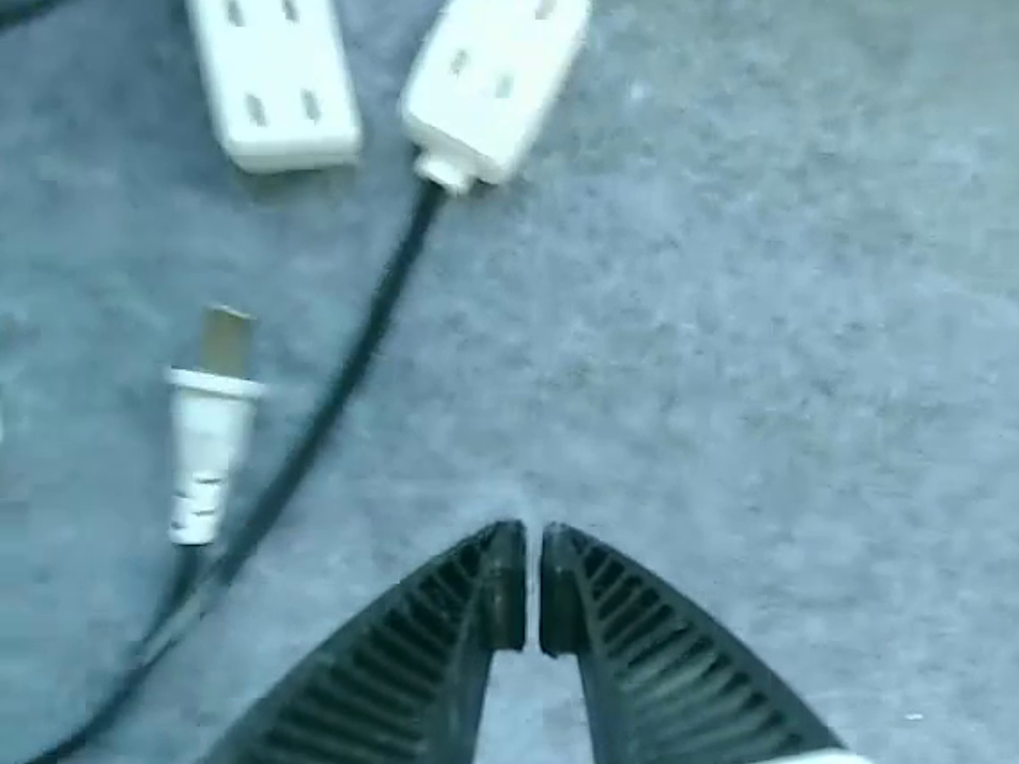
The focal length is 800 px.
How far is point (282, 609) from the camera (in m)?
0.185
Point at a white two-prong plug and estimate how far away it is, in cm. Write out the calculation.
Position in the image: (216, 397)
Edges: (216, 307), (216, 534)
Size in pixels = 534 - 307 = 227 px
True size ≈ 5.2 cm
Depth = focal length * true size / size in pixels = 800 * 5.2 / 227 = 18.3 cm
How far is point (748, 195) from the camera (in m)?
0.201
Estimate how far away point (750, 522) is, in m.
0.199
